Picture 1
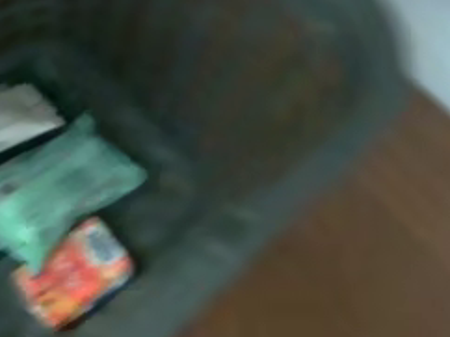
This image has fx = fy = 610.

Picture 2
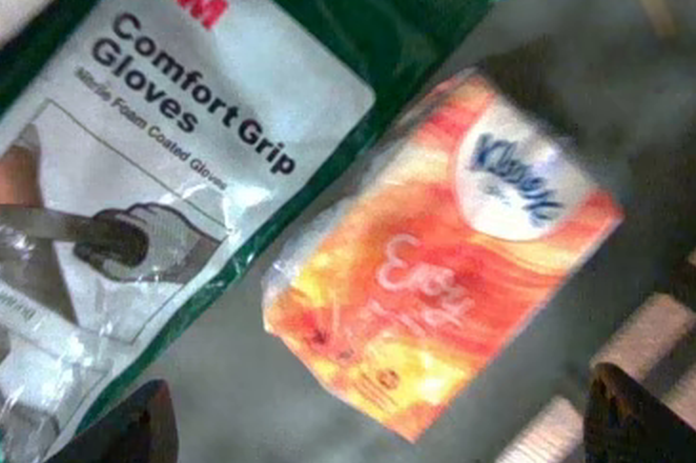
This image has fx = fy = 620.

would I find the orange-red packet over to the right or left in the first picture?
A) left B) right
A)
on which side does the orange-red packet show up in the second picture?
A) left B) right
B)
